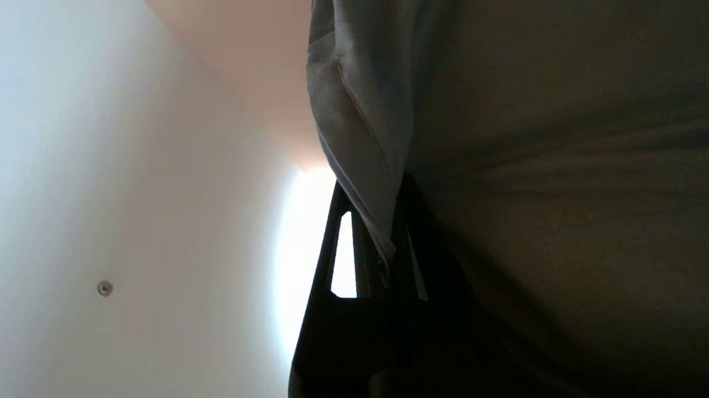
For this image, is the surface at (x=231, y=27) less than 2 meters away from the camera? Yes
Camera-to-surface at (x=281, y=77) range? 1.84 meters
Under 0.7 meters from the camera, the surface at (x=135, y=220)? No
